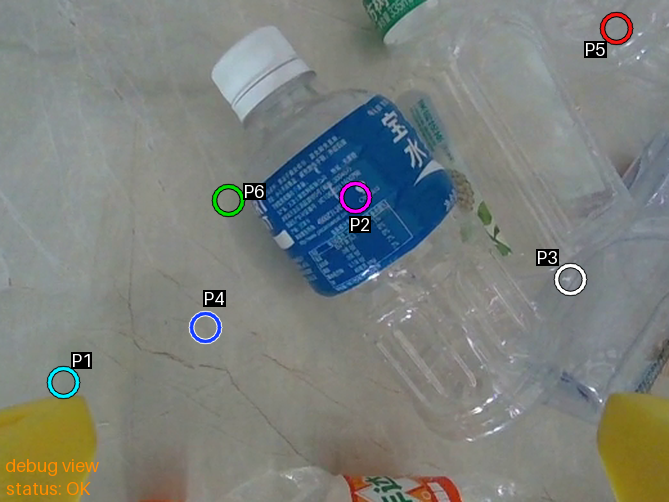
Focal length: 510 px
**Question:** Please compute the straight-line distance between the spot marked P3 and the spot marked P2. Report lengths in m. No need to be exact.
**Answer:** Somewhere around 0.11 m.

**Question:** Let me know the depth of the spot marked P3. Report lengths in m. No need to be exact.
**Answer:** About 0.20 m.

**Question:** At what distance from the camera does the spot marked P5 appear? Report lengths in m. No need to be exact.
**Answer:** I'd estimate 0.21 m.

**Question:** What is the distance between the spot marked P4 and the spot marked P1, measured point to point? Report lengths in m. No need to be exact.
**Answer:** 0.05 m

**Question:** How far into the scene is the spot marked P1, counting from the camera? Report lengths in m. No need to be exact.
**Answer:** Maybe 0.18 m.

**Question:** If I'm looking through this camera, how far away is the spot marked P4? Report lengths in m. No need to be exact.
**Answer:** 0.20 m from the camera.

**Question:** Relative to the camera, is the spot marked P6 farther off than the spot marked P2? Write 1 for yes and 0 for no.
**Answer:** 1

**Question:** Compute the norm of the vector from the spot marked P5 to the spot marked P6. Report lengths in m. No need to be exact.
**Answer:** About 0.18 m apart.

